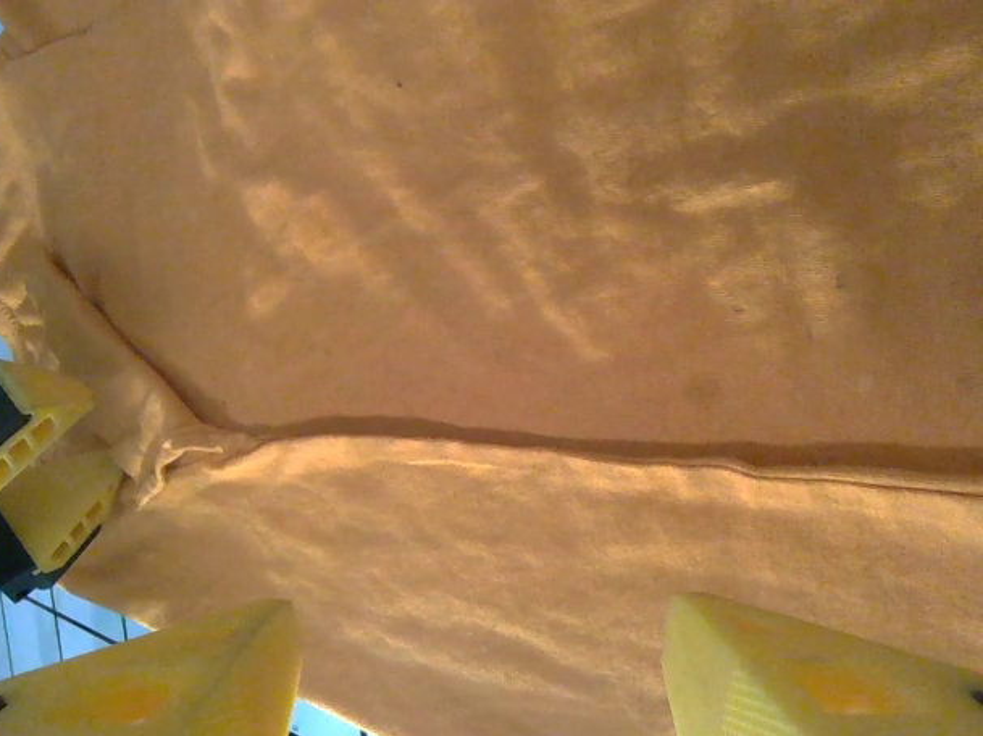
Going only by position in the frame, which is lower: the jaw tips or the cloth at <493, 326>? The jaw tips.
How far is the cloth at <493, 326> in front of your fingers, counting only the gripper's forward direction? 11.7 cm forward.
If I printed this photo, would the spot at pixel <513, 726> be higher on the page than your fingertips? No.
